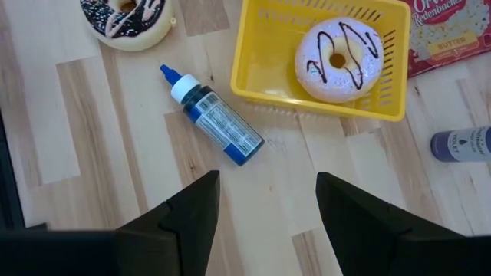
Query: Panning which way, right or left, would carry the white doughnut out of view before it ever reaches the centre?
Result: left
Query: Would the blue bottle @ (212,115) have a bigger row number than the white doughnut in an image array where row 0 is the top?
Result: yes
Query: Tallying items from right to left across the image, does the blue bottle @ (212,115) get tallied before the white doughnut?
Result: no
